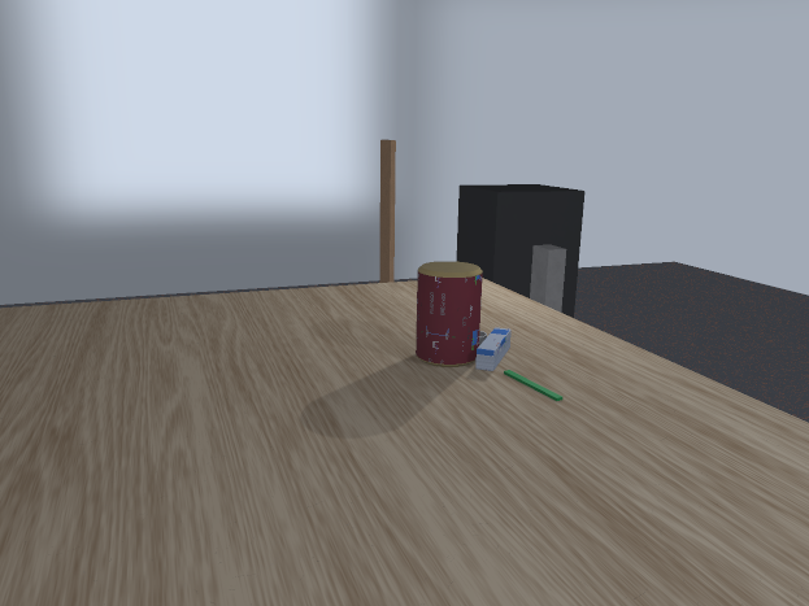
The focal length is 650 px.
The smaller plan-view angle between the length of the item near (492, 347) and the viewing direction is 20°.
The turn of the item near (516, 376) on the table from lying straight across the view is 61°.
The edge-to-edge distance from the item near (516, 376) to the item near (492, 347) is 0.5 in.
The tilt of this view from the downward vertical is 76°.
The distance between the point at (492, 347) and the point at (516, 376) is 1.9 in.
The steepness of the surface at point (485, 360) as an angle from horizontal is 90°.
